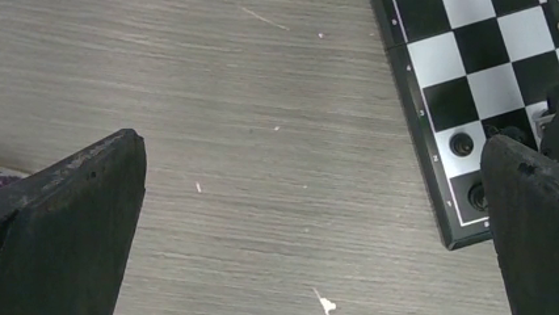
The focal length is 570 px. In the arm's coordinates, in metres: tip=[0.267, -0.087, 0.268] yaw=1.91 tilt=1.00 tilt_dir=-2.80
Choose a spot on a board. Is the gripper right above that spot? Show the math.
Board: pixel (478, 47)
Where the gripper would land: (319, 146)
Gap right in the image ≈ 0.108 m
Gap up in the image ≈ 0.066 m
Image right, in the arm's axes = (cos(yaw), sin(yaw)) = (cos(1.91), sin(1.91)) = (-0.333, 0.943)
Image up, in the arm's axes = (-sin(yaw), cos(yaw)) = (-0.943, -0.333)
Move = gap right · image right + gap up · image up = 0.108 · (-0.333, 0.943) + 0.066 · (-0.943, -0.333) = (-0.098, 0.080) m
New position = tip + move = (0.267, -0.087) + (-0.098, 0.080) = (0.169, -0.007) m
Length of the move = √((-0.098)² + 0.080²) = 0.127 m
Lined up (within 0.02 m)? 0.127 ≥ 0.02, so no
